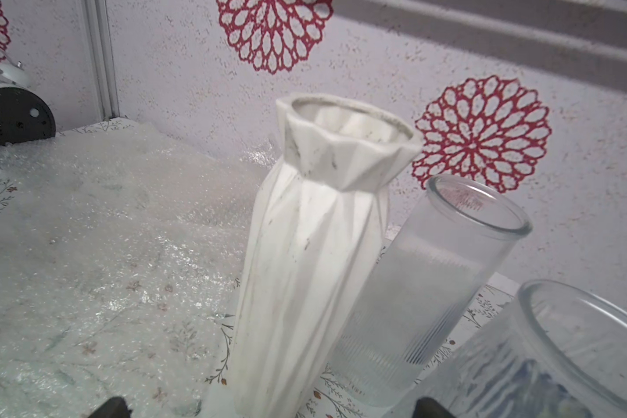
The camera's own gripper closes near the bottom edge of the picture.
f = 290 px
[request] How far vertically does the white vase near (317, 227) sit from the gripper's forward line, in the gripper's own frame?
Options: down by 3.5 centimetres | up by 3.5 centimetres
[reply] up by 3.5 centimetres
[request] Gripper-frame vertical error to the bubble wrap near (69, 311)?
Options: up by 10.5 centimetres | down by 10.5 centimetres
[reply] down by 10.5 centimetres
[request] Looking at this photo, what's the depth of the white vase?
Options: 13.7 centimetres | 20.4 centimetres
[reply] 13.7 centimetres
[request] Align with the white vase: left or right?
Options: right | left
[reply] right
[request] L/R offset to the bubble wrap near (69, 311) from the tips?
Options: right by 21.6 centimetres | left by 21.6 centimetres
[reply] left by 21.6 centimetres
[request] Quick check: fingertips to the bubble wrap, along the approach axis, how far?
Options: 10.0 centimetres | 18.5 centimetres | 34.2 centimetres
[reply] 18.5 centimetres
